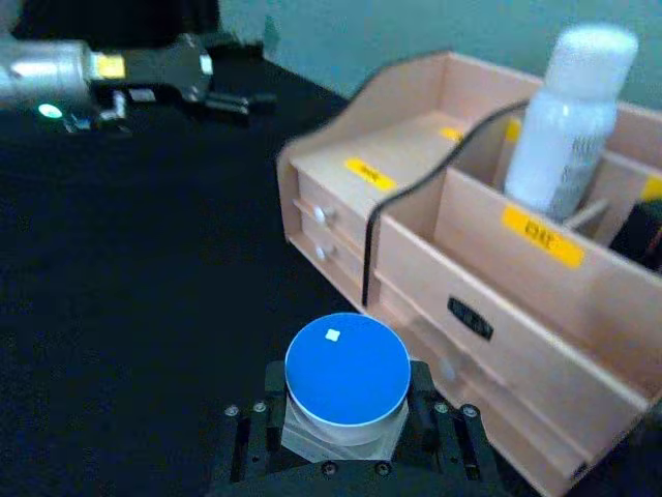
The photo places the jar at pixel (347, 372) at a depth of 15.4 cm.
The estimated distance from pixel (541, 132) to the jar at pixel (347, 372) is 16.7 cm.
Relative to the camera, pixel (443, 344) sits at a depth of 26.0 cm.
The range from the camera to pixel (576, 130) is 20.7 cm.
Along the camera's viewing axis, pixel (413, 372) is 15.4 cm out.
